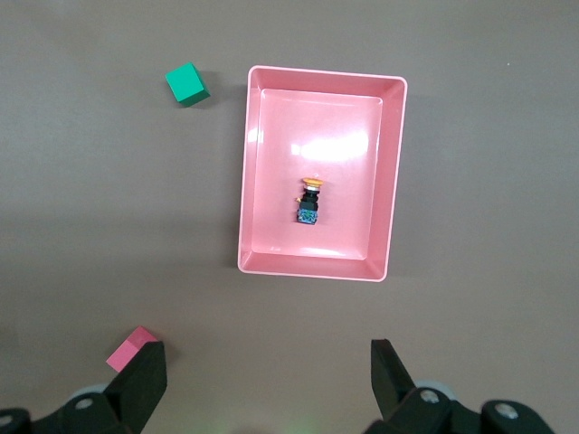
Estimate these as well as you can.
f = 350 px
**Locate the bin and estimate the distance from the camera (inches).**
[245, 180], 22.3 inches

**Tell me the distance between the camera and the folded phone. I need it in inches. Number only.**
Not in frame

